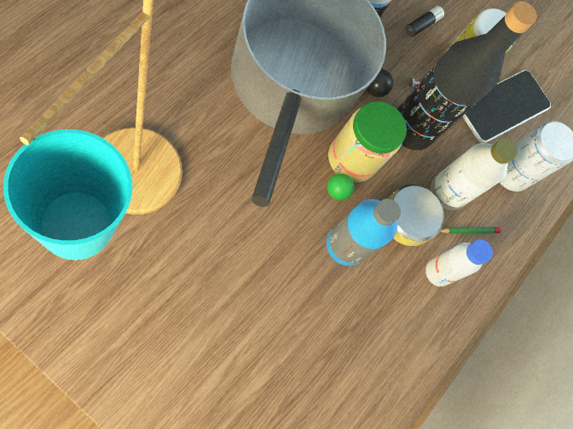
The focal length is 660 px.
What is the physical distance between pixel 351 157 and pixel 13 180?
1.663 ft

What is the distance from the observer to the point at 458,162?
0.91m

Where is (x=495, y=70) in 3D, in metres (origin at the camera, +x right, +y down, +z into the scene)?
(0.257, -0.177, 0.809)

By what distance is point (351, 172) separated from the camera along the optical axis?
924 mm

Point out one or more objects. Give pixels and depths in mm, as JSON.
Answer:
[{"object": "cup", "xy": [68, 191], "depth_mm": 564}, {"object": "bottle", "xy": [363, 231], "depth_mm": 810}, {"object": "can", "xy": [417, 214], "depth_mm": 928}]

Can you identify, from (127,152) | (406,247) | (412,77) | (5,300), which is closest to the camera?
(5,300)

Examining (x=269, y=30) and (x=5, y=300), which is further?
(x=269, y=30)

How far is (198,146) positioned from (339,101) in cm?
20.6

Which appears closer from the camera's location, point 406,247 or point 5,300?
point 5,300

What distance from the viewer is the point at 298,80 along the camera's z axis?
3.232 feet

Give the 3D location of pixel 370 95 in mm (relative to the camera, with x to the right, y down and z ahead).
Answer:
(129, -182, 1012)

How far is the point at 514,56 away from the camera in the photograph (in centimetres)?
110.4

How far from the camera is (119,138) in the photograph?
88.1 cm

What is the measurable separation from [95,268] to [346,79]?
0.46m

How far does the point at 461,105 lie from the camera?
0.86 metres

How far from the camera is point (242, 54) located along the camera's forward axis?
88.2 cm

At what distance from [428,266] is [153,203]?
0.39 meters

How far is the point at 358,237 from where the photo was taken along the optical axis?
81.8cm
